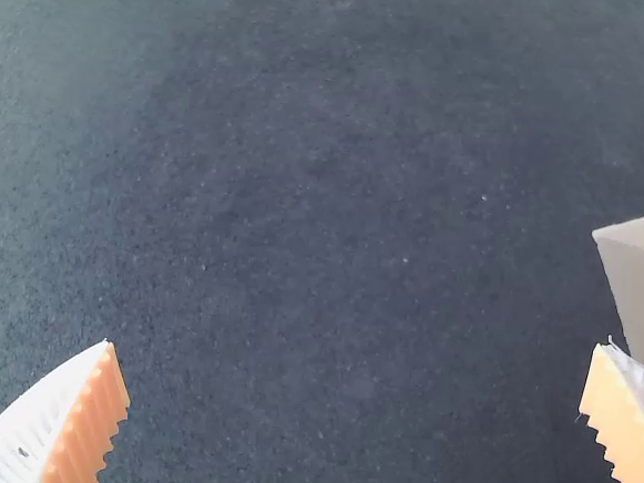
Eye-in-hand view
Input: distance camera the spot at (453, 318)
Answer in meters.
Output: 0.294 meters
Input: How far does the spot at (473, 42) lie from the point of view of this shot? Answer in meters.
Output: 0.412 meters
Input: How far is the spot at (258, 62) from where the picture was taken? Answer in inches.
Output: 15.8 inches
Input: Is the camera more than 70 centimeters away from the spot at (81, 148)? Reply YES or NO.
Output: NO
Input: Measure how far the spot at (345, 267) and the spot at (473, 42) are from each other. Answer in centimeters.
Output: 21.1 centimeters
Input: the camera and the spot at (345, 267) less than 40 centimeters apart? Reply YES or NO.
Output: YES
